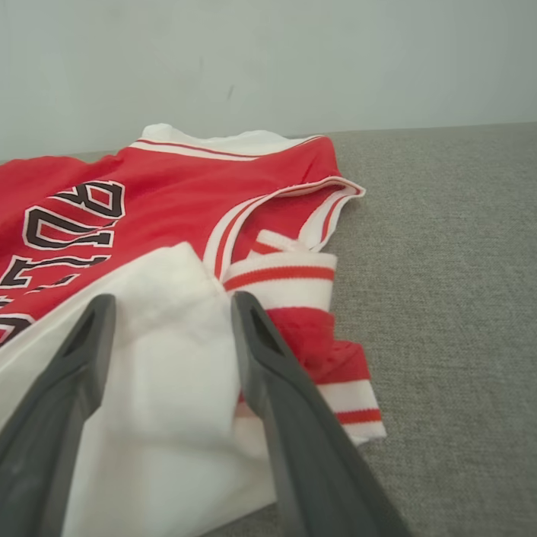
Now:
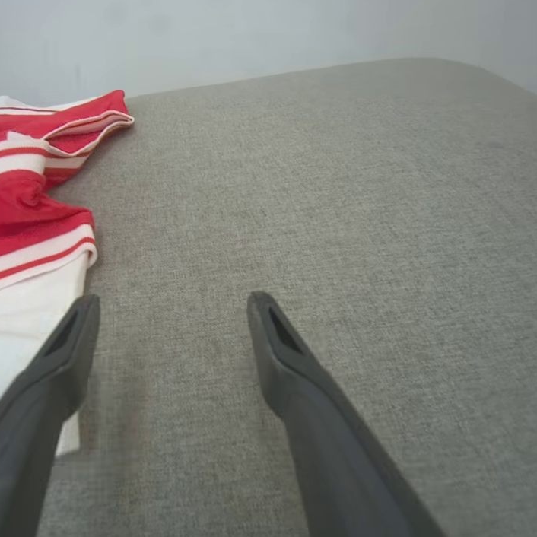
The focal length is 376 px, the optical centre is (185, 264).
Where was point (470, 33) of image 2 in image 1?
out of view
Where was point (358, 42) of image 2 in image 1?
out of view
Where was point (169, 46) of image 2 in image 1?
[344, 74]
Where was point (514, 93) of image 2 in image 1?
out of view
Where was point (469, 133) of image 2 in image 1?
out of view
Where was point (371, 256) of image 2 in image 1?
out of view
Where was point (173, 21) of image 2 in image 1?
[357, 45]
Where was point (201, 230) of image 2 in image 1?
out of view
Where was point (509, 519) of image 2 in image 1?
out of view
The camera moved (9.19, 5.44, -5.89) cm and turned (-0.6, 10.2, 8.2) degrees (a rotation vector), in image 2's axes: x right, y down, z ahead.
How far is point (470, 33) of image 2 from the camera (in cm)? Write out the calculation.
Same point in image 1: out of view, so can't triangulate
Depth by eye ≈ 49.4 cm
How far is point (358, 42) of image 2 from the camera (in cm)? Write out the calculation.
Same point in image 1: out of view, so can't triangulate
Depth by eye ≈ 50.2 cm
